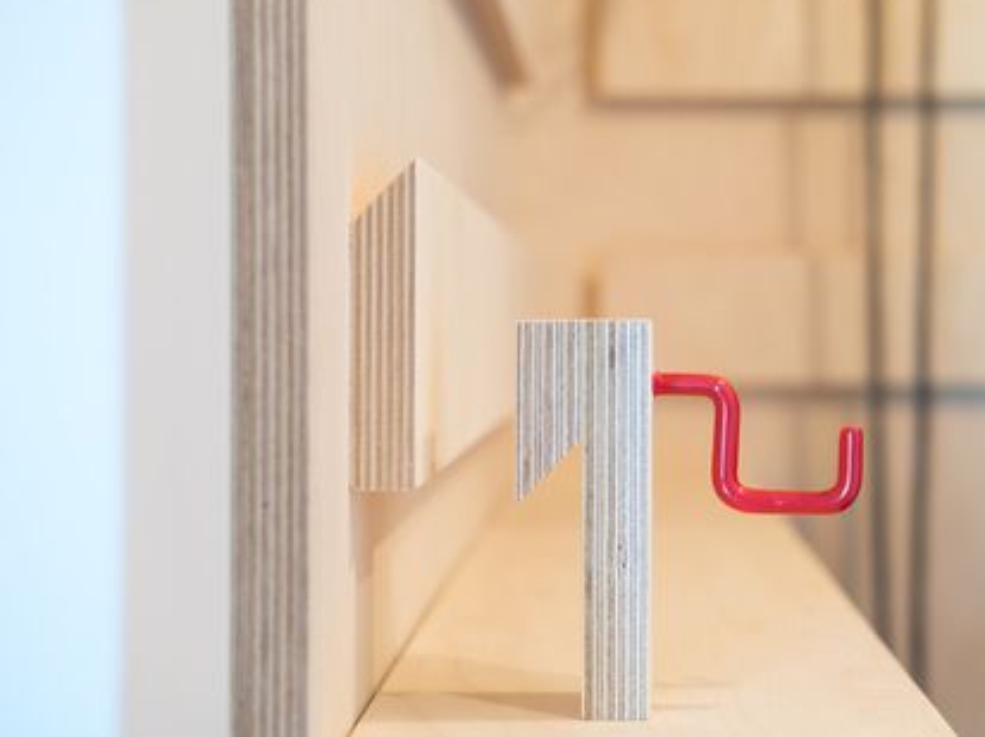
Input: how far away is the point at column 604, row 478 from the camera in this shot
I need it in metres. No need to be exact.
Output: 0.51
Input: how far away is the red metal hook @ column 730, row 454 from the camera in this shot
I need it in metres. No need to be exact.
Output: 0.53
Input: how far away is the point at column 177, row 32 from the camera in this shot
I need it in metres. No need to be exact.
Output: 0.48
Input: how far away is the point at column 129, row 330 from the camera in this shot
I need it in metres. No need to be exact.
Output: 0.48
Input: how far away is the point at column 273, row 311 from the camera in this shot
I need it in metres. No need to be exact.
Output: 0.47
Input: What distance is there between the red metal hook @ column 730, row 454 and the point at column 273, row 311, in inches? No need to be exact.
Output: 5
